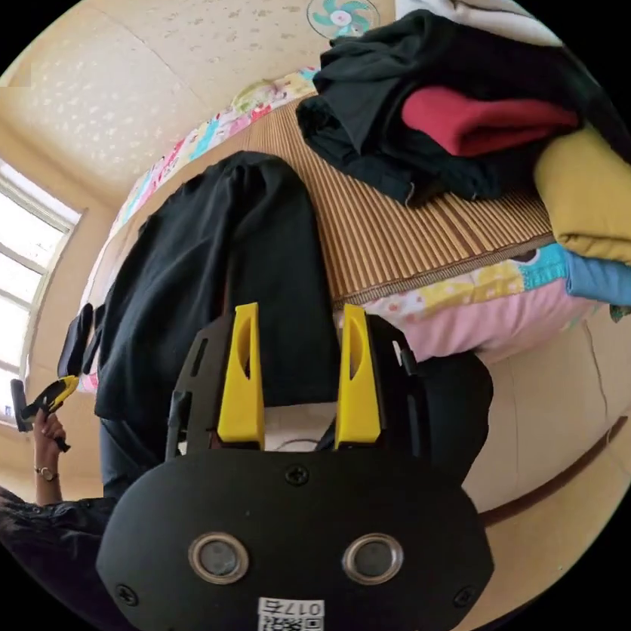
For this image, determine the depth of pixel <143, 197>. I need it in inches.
35.2

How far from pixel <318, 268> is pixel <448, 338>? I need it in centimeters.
17.1

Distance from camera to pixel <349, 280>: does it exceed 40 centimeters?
nope

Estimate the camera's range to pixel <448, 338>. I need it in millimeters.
208

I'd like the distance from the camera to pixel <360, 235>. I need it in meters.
0.263

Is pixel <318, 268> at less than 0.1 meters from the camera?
nope

